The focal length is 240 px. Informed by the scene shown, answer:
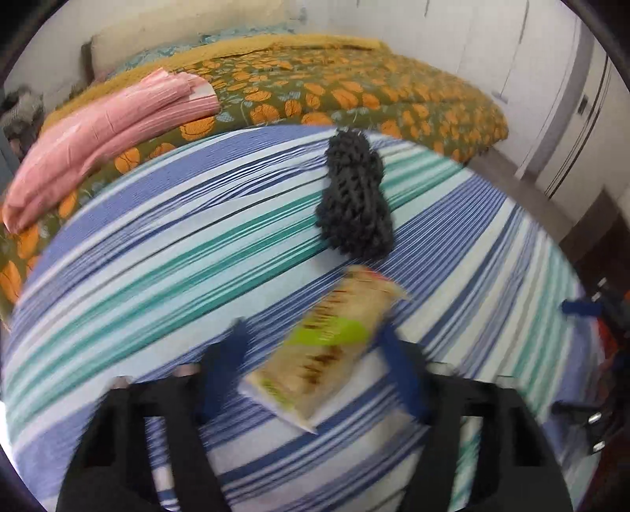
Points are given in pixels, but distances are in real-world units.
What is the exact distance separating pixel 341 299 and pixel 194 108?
28.3cm

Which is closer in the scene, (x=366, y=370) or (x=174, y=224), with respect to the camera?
(x=366, y=370)

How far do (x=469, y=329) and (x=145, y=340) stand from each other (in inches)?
7.81

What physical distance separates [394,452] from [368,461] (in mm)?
14

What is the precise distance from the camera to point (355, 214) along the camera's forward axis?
123 mm

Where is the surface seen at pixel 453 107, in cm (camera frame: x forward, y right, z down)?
(50.5, 40.4, -45.5)

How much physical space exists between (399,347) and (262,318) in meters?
0.07

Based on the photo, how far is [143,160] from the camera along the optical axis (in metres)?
0.21

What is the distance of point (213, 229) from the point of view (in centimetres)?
15.8

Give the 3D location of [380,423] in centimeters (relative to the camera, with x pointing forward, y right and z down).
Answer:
(9.8, 3.3, 7.9)

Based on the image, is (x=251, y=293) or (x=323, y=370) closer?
(x=323, y=370)

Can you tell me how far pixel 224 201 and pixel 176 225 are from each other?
42 millimetres

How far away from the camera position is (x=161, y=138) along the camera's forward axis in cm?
21.4

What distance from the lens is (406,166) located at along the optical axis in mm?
228

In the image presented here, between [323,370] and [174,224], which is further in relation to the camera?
[174,224]

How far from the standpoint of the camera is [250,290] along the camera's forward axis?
0.440 feet

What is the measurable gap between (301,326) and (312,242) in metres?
0.06

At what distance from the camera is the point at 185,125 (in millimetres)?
227

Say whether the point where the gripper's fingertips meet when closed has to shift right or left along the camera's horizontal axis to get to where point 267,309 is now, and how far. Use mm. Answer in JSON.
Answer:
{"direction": "left", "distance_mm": 25}

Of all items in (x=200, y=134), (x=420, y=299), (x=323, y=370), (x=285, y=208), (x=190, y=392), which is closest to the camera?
(x=190, y=392)

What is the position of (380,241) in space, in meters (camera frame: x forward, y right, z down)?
(0.126, 0.035, -0.012)

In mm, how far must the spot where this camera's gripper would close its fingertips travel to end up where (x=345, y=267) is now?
42

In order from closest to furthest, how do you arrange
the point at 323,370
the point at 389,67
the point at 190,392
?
the point at 190,392 → the point at 323,370 → the point at 389,67

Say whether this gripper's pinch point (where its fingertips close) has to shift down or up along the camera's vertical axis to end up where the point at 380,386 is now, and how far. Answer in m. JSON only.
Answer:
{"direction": "down", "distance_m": 0.028}

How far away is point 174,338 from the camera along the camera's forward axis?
0.11 metres

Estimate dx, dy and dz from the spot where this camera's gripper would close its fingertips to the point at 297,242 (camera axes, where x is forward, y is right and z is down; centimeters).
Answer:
(2.6, -1.1, -4.8)

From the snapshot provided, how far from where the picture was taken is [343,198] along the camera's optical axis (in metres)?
0.13
